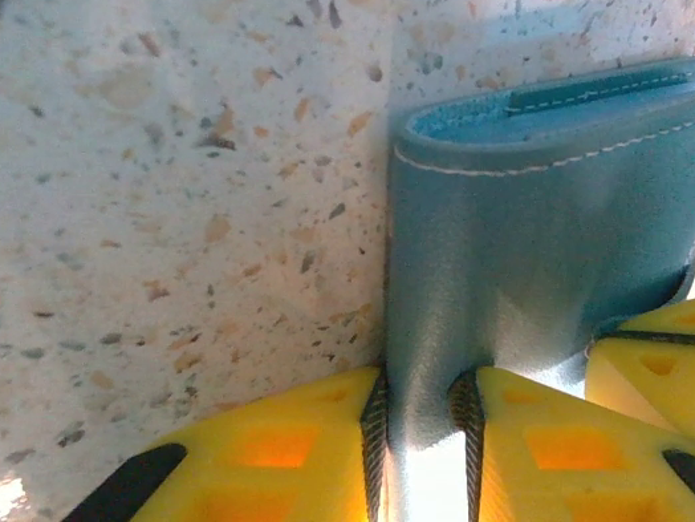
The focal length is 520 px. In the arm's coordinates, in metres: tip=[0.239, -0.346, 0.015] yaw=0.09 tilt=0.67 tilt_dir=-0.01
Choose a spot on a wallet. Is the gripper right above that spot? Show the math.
Wallet: pixel (552, 203)
Where the gripper would land: (422, 392)
Error right in the picture: about 0.012 m
Error up in the picture: about 0.041 m
Picture right, in the arm's axes = (cos(yaw), sin(yaw)) = (cos(0.09), sin(0.09)) = (0.996, 0.090)
Picture up, in the arm's axes = (-sin(yaw), cos(yaw)) = (-0.090, 0.996)
Move = error right * picture right + error up * picture up = 0.012 * (0.996, 0.090) + 0.041 * (-0.090, 0.996) = (0.008, 0.042) m
Target = tip + move = (0.239, -0.346) + (0.008, 0.042) = (0.247, -0.304) m
Distance to move = sqrt(0.008^2 + 0.042^2) = 0.043 m
Lined up (within 0.02 m)? 0.043 >= 0.02, so no
